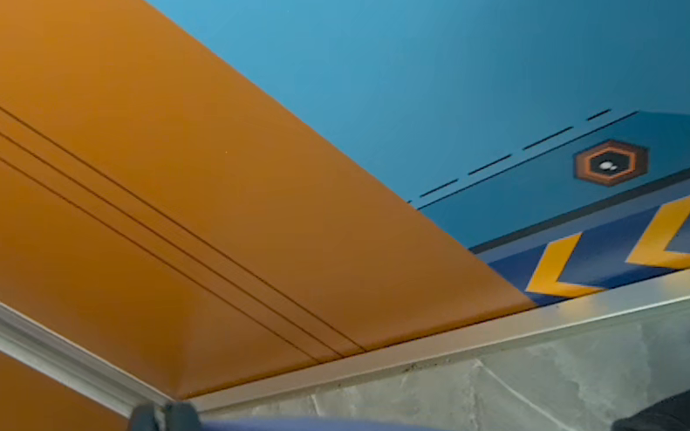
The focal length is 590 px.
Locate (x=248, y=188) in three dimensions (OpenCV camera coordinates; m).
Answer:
(-0.089, -0.022, 0.542)

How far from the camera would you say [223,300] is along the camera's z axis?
0.706 metres

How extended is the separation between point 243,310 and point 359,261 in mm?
181

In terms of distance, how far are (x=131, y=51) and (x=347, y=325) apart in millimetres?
404

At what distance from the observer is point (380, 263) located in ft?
2.013

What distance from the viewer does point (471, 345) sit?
64.7cm

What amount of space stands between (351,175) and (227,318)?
30.6cm

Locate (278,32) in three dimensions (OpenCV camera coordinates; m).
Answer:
(-0.045, -0.119, 0.405)

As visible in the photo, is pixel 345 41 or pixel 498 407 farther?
pixel 498 407

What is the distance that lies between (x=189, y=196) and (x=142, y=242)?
0.110 m

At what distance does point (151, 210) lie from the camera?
58.1 cm

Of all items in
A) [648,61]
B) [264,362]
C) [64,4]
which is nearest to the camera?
[64,4]

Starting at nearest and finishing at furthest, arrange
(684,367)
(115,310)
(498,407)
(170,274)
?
(684,367), (498,407), (170,274), (115,310)

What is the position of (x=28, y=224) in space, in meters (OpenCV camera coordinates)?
(-0.363, 0.018, 0.628)

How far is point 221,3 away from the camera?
0.386 m

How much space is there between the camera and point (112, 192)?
1.853ft

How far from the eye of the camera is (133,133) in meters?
0.495

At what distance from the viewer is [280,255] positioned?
24.42 inches

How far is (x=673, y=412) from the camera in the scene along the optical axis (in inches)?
17.37

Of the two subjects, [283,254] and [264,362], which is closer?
[283,254]

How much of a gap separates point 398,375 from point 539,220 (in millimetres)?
229

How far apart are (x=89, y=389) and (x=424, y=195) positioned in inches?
25.28

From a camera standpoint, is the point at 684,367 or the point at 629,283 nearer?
the point at 684,367
